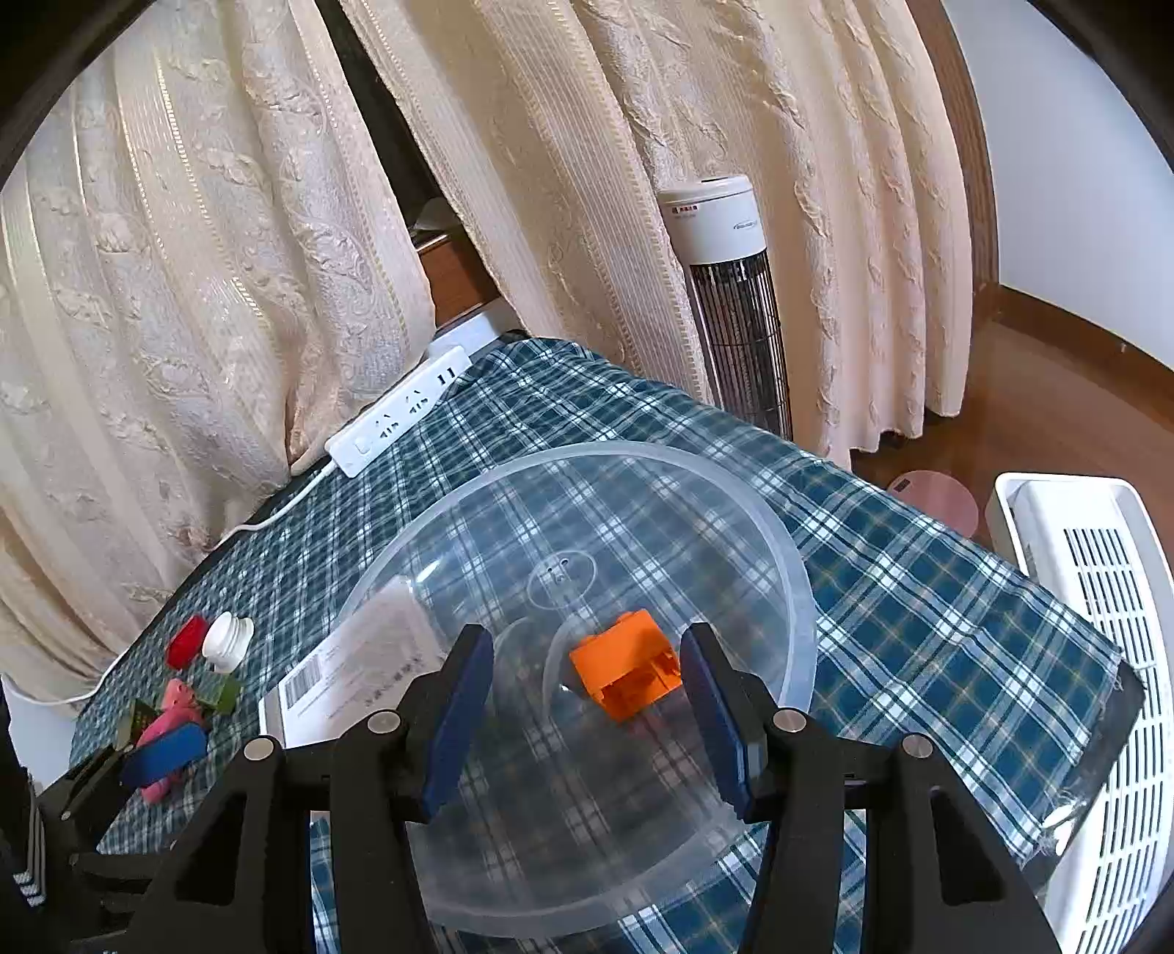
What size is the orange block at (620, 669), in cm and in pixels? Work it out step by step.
True size ≈ 3.1 cm
Endpoints: (587, 690), (667, 640)
Size in pixels = √((667 − 587)² + (690 − 640)²) = 94 px
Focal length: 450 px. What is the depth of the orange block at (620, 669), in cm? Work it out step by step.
Depth = focal length × true size / size in pixels = 450 × 3.1 / 94 = 14.8 cm
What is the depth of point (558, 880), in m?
0.122
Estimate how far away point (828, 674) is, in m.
0.141
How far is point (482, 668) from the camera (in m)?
0.108
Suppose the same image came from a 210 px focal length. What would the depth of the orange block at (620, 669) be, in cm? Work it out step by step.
Depth = focal length × true size / size in pixels = 210 × 3.1 / 94 = 6.9 cm
